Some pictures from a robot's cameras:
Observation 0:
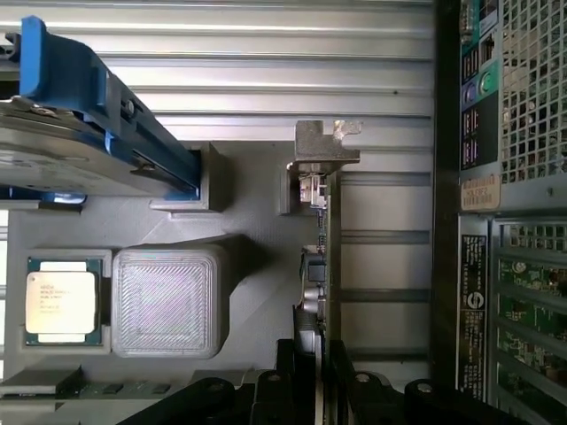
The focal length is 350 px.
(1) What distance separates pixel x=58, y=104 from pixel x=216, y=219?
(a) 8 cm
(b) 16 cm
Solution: (b)
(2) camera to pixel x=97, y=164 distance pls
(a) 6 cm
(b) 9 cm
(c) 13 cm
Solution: (c)
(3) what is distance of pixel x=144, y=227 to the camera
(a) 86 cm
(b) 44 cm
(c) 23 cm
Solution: (c)
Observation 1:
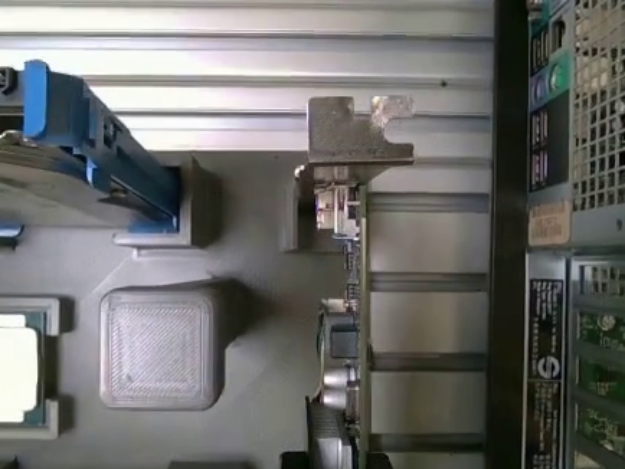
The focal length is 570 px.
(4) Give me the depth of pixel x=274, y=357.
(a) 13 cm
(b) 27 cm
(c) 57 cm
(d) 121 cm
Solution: (b)
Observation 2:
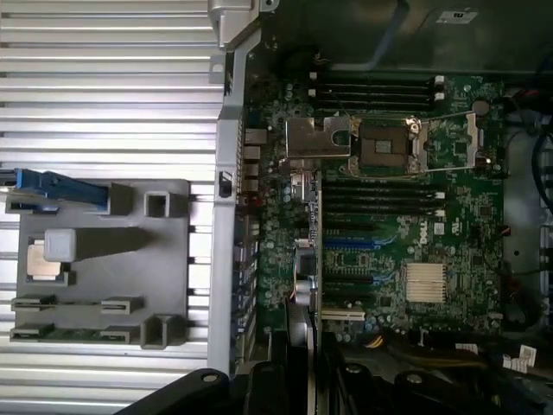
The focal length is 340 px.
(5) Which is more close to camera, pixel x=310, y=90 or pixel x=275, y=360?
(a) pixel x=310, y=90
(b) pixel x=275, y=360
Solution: (b)
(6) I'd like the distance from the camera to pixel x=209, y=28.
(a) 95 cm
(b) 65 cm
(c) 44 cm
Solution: (c)
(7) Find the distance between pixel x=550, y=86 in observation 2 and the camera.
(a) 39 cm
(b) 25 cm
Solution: (a)
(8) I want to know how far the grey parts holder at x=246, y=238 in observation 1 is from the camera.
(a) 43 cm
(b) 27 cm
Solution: (b)
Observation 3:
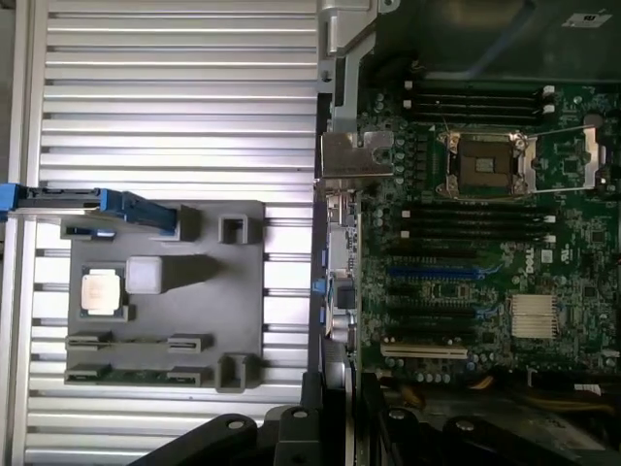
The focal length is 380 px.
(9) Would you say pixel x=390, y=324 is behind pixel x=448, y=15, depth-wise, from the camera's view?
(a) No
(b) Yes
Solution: (b)
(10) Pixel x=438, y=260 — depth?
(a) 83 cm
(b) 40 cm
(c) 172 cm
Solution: (b)
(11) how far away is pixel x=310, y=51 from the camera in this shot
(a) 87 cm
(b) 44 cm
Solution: (b)
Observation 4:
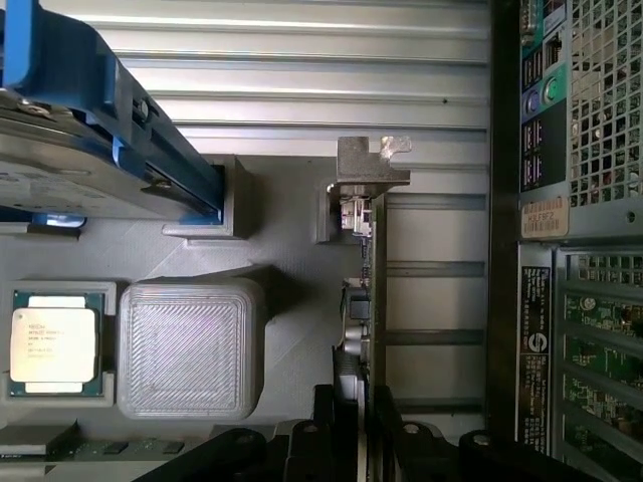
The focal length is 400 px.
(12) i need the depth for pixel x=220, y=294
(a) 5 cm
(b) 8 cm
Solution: (b)
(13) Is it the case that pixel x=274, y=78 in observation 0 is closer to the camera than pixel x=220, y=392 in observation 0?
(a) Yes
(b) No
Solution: (b)
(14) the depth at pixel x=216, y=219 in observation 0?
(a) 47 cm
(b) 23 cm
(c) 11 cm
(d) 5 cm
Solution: (b)
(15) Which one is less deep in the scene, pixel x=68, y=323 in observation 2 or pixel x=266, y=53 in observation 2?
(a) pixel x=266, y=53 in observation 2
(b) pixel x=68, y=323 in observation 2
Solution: (a)
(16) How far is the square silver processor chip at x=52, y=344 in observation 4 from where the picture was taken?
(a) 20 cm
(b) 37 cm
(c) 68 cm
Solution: (a)
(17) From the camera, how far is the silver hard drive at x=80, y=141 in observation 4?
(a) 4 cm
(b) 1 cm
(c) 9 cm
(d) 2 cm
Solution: (c)
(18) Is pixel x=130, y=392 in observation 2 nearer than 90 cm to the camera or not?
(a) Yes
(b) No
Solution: (a)
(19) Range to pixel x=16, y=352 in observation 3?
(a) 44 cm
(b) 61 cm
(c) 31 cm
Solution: (a)
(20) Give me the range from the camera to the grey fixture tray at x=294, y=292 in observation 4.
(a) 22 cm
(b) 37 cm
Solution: (a)
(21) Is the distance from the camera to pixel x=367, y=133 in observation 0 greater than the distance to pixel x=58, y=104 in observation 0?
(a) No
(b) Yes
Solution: (b)
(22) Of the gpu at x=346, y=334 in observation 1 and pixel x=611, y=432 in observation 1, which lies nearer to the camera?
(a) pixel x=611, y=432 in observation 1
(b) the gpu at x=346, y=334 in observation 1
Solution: (b)
